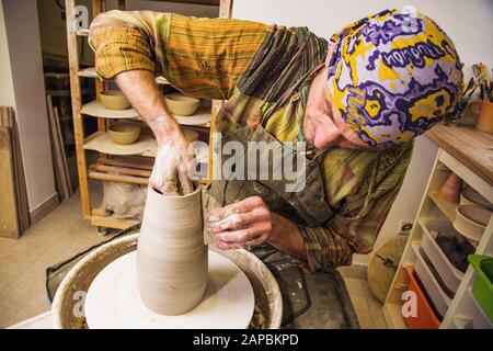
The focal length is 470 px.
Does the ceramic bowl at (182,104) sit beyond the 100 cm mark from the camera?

yes

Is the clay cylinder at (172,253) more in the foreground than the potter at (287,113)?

yes

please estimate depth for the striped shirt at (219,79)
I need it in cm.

122.2

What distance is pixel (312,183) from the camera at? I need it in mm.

1159

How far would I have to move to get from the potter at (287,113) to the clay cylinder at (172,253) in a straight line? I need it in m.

0.441

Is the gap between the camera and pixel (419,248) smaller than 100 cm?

no

